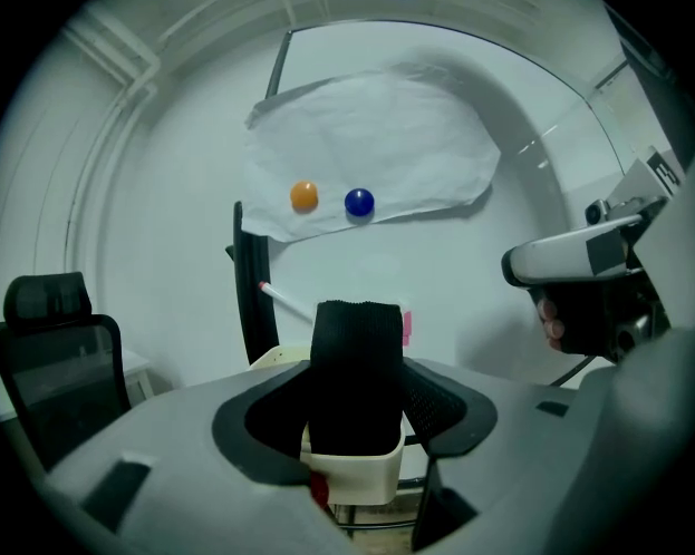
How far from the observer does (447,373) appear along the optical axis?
73 millimetres

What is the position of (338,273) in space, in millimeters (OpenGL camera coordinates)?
(-9, 4, -167)

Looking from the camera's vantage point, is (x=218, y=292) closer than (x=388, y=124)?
No

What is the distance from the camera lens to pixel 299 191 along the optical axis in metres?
0.160

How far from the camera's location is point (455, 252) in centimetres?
15.6

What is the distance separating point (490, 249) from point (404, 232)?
0.103 m

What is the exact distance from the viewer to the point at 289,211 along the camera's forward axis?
0.542 ft

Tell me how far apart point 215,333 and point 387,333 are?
245 mm

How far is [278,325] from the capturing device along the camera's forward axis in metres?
0.173

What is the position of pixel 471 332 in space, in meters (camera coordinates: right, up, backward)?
(0.138, -0.062, -0.158)

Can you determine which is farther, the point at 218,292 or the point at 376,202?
the point at 218,292

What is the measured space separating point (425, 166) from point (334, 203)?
0.102 metres

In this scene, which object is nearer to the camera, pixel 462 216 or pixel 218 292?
pixel 462 216

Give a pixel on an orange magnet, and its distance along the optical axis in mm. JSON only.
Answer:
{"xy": [305, 195], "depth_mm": 160}

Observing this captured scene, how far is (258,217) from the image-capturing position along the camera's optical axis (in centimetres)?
16.3

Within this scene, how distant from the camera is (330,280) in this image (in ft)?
0.549

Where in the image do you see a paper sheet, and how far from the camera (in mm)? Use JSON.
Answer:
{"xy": [380, 138], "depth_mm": 147}

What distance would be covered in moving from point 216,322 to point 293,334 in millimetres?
129

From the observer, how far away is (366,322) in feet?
0.282

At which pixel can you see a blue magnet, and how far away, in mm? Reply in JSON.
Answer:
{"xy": [359, 202], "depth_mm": 153}
